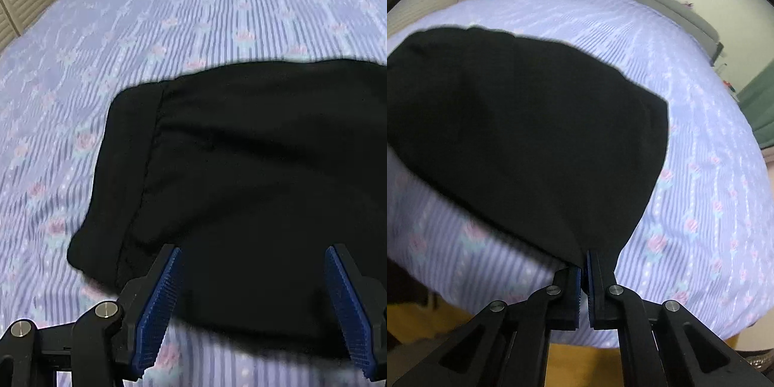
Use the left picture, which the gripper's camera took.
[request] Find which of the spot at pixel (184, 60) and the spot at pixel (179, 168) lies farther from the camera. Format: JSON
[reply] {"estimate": "spot at pixel (184, 60)"}
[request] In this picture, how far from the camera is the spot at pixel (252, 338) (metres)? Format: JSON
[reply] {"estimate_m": 0.156}
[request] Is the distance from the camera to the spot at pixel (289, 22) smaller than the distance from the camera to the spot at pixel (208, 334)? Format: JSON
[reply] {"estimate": false}
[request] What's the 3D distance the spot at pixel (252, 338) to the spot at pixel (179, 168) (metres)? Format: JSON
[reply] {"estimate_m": 0.111}
